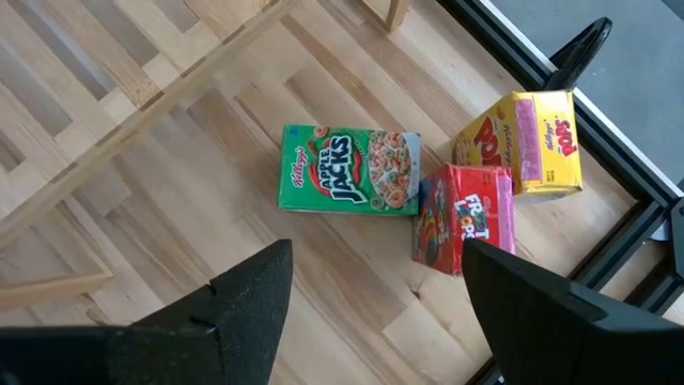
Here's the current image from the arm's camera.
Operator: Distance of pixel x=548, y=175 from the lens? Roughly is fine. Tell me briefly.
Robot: About 22 cm.
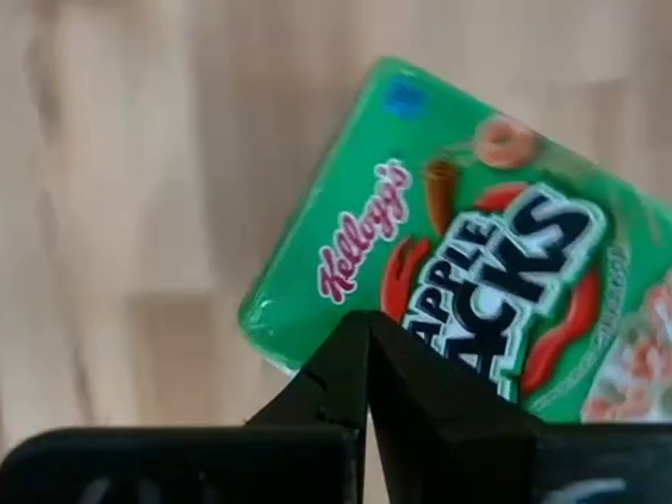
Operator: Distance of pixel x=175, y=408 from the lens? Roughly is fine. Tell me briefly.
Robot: About 16 cm.
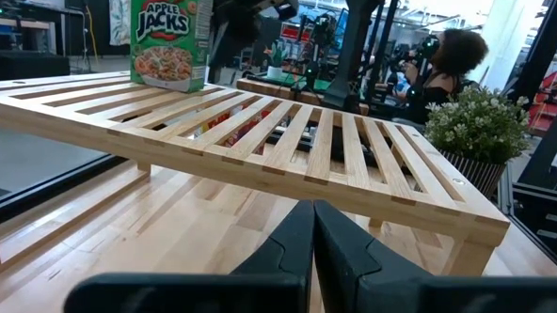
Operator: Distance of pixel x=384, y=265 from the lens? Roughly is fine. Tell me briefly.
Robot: About 6 cm.
